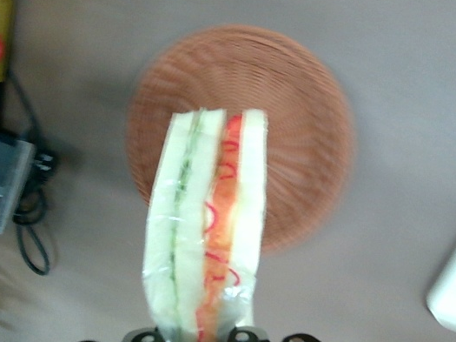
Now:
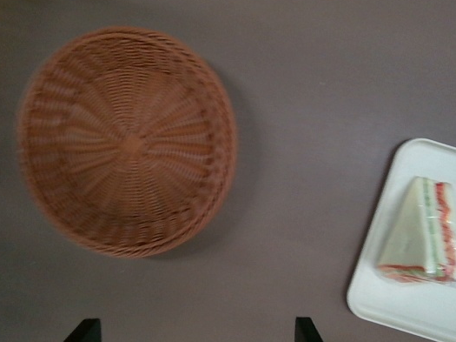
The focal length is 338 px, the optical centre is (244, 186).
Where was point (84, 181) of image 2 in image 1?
hidden
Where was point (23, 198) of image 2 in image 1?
[125, 182]
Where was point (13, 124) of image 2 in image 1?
[115, 110]
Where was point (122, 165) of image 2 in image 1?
hidden
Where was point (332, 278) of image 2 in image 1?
[418, 278]
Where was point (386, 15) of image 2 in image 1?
out of view
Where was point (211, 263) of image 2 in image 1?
[303, 255]
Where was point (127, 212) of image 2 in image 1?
hidden
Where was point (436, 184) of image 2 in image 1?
out of view
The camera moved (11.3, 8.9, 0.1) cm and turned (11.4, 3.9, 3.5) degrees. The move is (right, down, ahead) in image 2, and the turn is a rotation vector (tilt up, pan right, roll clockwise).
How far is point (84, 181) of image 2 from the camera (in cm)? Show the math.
Match in image 1: hidden, so can't triangulate
Estimated depth: about 47.2 cm
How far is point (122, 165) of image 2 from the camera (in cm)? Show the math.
Match in image 1: hidden, so can't triangulate
Estimated depth: about 47.3 cm
